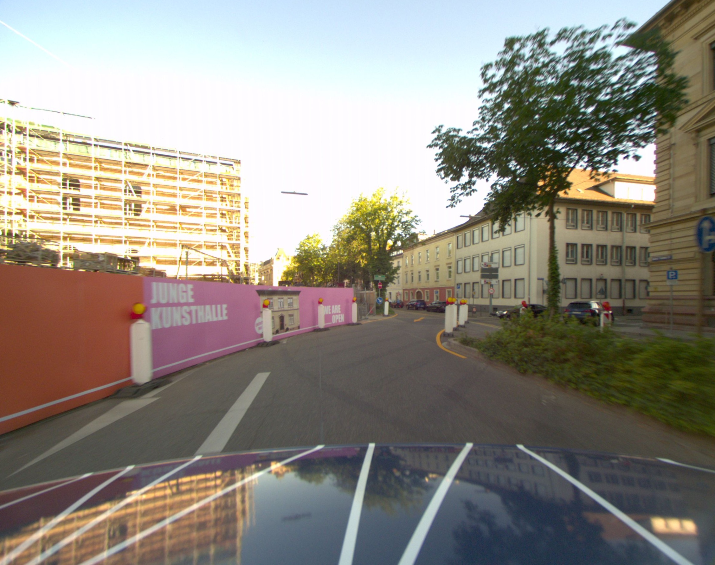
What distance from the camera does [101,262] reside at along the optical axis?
46.4 feet

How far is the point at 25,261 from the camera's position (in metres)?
11.1

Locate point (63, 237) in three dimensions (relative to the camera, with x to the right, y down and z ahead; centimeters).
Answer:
(-3105, -461, 3276)

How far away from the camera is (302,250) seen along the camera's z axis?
45.8 m

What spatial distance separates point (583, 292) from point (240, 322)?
3237 cm

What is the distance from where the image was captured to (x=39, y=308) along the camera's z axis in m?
3.95

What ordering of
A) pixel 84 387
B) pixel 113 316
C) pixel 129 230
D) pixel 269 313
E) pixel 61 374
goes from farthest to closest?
pixel 129 230 > pixel 269 313 > pixel 113 316 > pixel 84 387 > pixel 61 374

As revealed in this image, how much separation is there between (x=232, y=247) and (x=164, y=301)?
1383 inches

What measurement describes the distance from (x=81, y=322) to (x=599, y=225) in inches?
1490

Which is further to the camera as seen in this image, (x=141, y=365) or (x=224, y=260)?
(x=224, y=260)

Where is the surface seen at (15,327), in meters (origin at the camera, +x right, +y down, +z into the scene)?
(-4.09, 0.56, 3.67)

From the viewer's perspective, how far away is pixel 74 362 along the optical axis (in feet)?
14.2

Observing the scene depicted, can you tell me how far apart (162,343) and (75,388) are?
168 cm

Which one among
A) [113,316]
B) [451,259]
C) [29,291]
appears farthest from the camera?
[451,259]

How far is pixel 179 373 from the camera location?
20.7 feet

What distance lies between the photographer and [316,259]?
47639 mm

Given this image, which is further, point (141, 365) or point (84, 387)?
point (141, 365)

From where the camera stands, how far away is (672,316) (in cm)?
1370

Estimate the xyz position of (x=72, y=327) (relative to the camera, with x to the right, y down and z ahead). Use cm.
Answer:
(-403, 65, 431)

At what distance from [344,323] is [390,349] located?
22.7 ft

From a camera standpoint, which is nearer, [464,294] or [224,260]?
[224,260]

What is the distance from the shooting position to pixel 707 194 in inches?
509

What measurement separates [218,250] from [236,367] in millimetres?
33146
